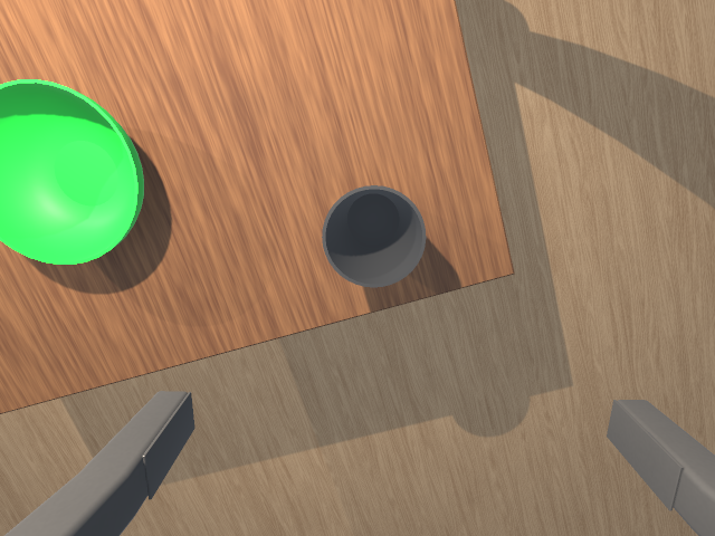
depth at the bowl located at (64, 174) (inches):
17.7
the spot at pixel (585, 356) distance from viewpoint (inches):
46.4
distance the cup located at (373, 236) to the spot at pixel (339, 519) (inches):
48.2
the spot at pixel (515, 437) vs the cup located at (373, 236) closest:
cup located at (373, 236)
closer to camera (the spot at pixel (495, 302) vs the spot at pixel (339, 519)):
spot at pixel (495, 302)
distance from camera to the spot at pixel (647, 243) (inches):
42.9
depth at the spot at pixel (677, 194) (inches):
41.5
